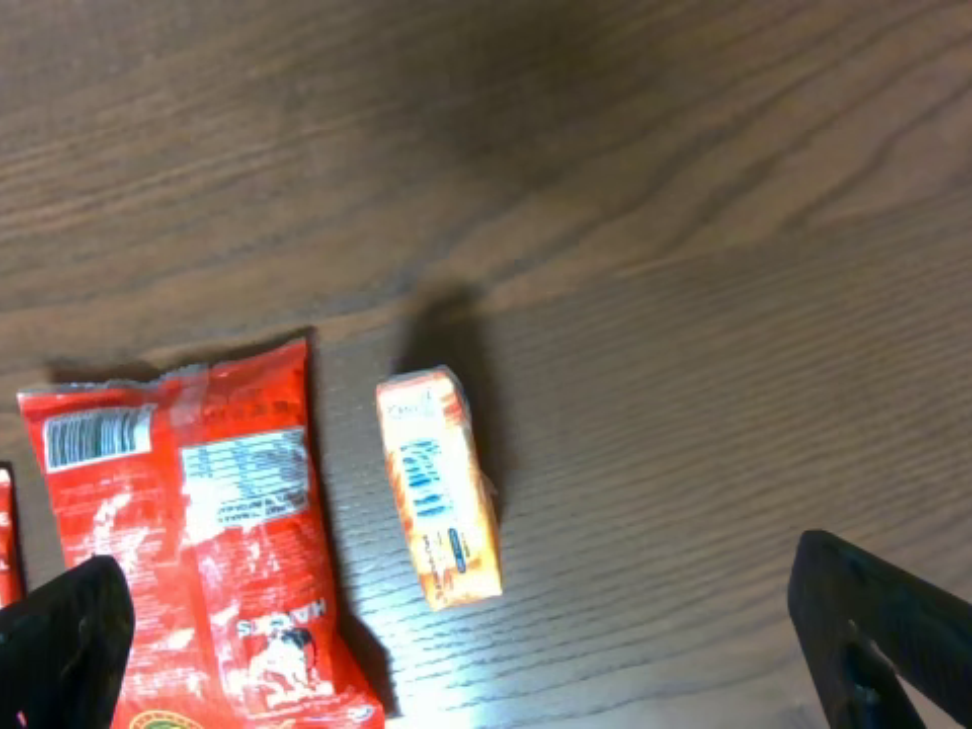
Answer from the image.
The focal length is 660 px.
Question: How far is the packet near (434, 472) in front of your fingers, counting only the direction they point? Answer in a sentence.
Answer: Ignoring sideways offset, the packet near (434, 472) is ahead of the fingertips along the gripper's pointing direction by 10.3 centimeters.

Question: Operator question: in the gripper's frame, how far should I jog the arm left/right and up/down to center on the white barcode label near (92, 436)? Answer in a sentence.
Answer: The sideways and vertical offset from the gripper's axis to the white barcode label near (92, 436) is 12.7 centimeters left and 5.1 centimeters down.

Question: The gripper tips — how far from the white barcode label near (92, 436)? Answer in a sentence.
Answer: Measured at the fingertips, my distance to the white barcode label near (92, 436) is 18.9 centimeters.

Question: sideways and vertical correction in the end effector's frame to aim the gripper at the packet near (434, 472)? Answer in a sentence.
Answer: In the gripper frame, pointing the fingers straight at the packet near (434, 472) calls for a shift of 0.4 centimeters left and 4.7 centimeters down.

